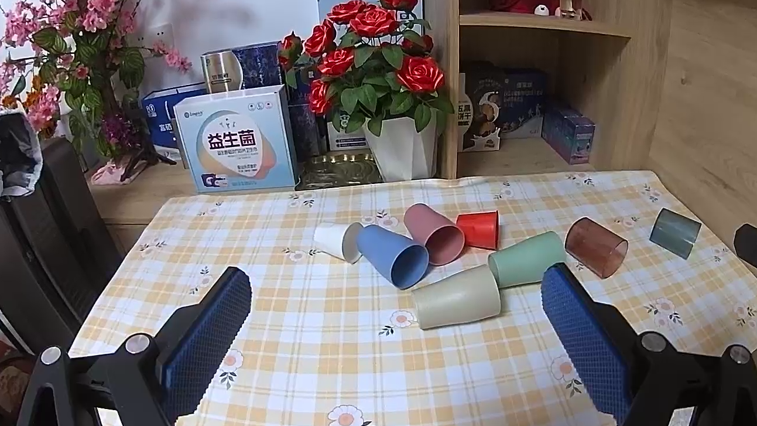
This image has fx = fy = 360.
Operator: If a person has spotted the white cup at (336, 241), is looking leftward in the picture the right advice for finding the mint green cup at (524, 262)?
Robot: No.
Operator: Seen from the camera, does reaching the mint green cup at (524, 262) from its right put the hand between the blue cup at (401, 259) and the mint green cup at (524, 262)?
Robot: No.
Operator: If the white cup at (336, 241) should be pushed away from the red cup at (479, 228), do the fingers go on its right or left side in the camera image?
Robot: Right.
